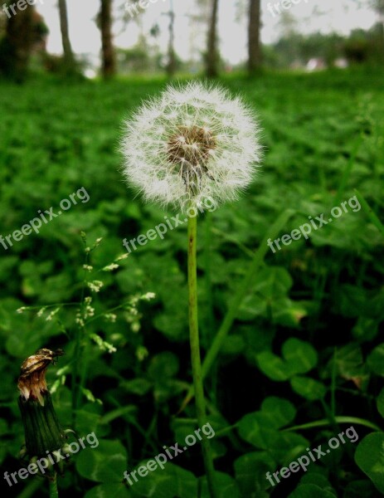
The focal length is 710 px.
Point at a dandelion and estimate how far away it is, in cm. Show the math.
Pixel: (41, 413)
Edge pixels: (36, 352), (51, 495)
Apparent size = √((51 − 36)² + (495 − 352)²) = 144 px
Real size ≈ 3.8 cm
Depth = focal length × real size ÷ apparent size = 710 × 3.8 ÷ 144 = 18.7 cm
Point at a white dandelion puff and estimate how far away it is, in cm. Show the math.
Pixel: (191, 147)
Edge pixels: (126, 158), (259, 132)
Apparent size = √((259 − 126)² + (158 − 132)²) = 136 px
Real size ≈ 4.3 cm
Depth = focal length × real size ÷ apparent size = 710 × 4.3 ÷ 136 = 22.4 cm
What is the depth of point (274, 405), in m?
0.270
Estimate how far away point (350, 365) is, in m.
0.279
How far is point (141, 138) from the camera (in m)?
0.232
